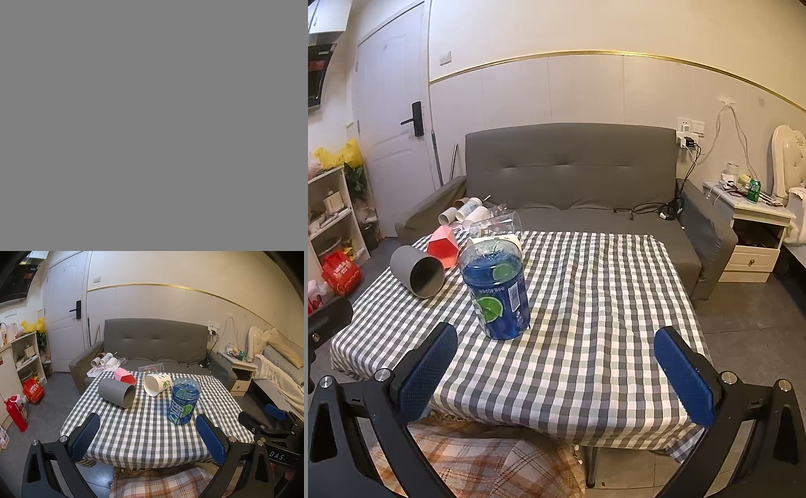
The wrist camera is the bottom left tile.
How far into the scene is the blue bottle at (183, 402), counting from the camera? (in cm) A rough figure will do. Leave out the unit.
25

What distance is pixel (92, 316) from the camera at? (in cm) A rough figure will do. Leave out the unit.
118

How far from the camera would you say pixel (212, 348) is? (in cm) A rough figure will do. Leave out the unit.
120

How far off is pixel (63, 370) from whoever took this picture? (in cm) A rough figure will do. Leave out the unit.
160

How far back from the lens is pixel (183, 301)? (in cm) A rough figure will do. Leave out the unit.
106

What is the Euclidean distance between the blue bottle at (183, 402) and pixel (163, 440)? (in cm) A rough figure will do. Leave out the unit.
10

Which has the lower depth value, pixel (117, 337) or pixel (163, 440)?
pixel (163, 440)

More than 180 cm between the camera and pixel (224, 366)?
no

